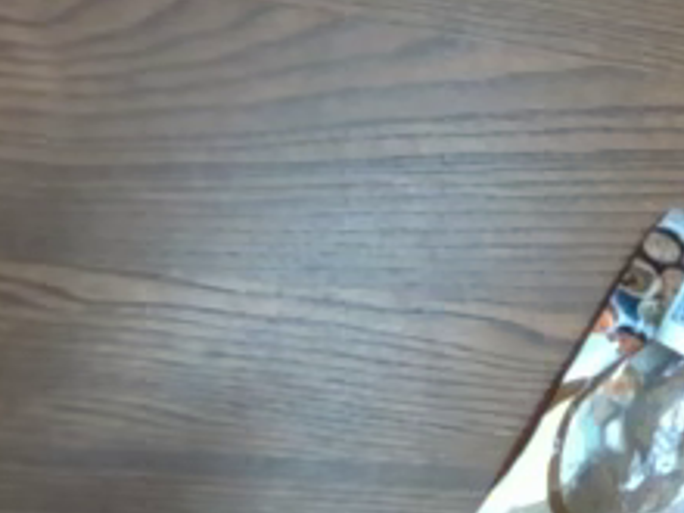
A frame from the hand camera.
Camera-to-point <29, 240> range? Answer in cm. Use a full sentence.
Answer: The depth of point <29, 240> is 42.2 centimeters.
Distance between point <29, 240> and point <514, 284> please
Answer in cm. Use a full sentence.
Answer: The estimated distance from point <514, 284> to point <29, 240> is 20.7 centimeters.
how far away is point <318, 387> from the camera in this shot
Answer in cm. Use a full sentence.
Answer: Seen from the camera, point <318, 387> lies at a depth of 43.6 centimeters.
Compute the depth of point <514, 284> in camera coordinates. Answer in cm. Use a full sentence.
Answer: The estimated depth of point <514, 284> from the camera is 45.5 centimeters.
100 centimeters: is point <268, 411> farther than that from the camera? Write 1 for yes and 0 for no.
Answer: 0
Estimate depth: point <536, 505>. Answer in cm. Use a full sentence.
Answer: Point <536, 505> is at a depth of 44.7 centimeters.
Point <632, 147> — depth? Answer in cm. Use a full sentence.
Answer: From the lens, point <632, 147> is about 47.1 centimeters away.
